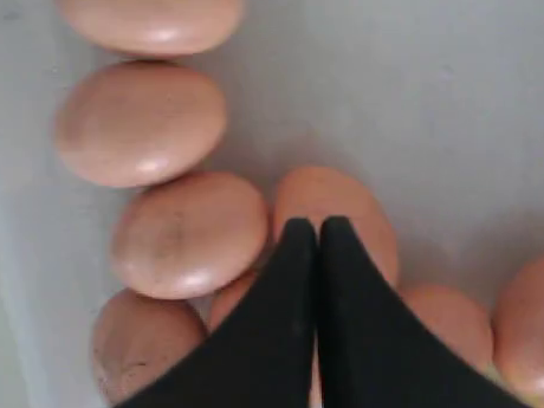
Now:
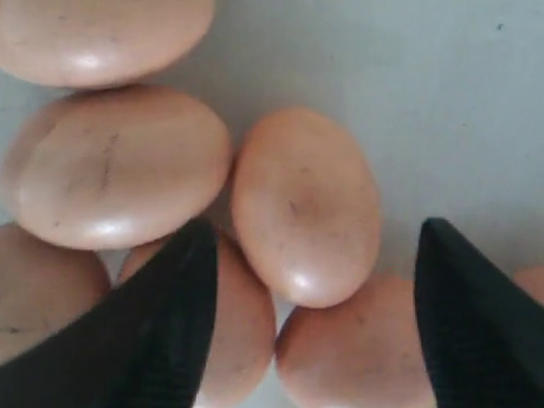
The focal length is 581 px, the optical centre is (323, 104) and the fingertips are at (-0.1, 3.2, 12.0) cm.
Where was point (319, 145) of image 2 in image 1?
[323, 190]
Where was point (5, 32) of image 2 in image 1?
[91, 157]
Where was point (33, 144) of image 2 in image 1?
[127, 230]
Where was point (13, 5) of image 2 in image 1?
[91, 139]
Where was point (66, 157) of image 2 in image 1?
[151, 234]
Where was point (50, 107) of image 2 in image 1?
[131, 201]
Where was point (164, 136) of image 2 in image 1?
[214, 206]
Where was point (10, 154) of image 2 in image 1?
[113, 240]
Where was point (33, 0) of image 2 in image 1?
[104, 133]
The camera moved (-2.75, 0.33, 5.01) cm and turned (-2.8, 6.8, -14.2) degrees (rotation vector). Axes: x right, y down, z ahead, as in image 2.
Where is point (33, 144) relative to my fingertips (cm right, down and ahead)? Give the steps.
Same point in image 1: (127, 230)
Lens distortion: small
With the camera's turn undone = (127, 230) rotated by (2.8, -6.8, 14.2) degrees = (26, 144)
Parallax in x = 26 - 33 = -7 px, too small to triangulate
Depth ≈ 13.8 cm
Right of the camera = (x - centre x) × depth / focal length = (33 - 323) × 13.8 / 581 = -6.9 cm
Down from the camera = (y - centre y) × depth / focal length = (144 - 104) × 13.8 / 581 = 1.0 cm
From the fingertips = (right, down, depth) - fingertips = (-6.9, 1.0, 13.8) - (-0.1, 3.2, 12.0) = (-6.8, -2.2, 1.8) cm
Between the fingers? no
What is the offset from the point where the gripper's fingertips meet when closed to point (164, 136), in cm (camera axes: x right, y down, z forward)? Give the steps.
Same point in image 1: (214, 206)
Lens distortion: small
With the camera's turn undone = (214, 206) rotated by (2.8, -6.8, 14.2) degrees = (123, 141)
Parallax in x = 123 - 164 = -41 px
Pixels from centre = 123 - 323 = -200 px
Depth = (focal length × move right - pixels from centre × move ahead) / parallax = (581 × (-2.75) - (-200) × 5.01) / (-41) = (-1597.75 - (-1002)) / (-41) = -595.75 / (-41) = 14.5 cm
Right of the camera = (x - centre x) × depth / focal length = (164 - 323) × 14.5 / 581 = -4.0 cm
Down from the camera = (y - centre y) × depth / focal length = (136 - 104) × 14.5 / 581 = 0.8 cm
From the fingertips = (right, down, depth) - fingertips = (-4.0, 0.8, 14.5) - (-0.1, 3.2, 12.0) = (-3.9, -2.4, 2.5) cm
Between the fingers? no
